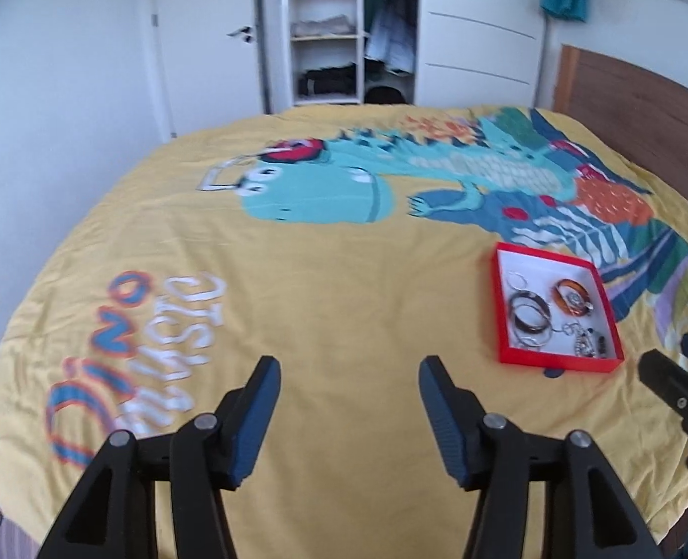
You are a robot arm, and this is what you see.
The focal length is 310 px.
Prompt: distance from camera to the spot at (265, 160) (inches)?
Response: 30.7 in

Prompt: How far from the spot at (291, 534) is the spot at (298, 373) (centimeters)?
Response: 18.8 cm

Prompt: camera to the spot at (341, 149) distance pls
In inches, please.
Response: 31.3 in

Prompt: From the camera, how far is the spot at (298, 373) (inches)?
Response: 13.8 in

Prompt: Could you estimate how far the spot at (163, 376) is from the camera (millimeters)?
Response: 331 mm

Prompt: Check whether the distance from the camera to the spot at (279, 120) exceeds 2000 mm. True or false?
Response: false

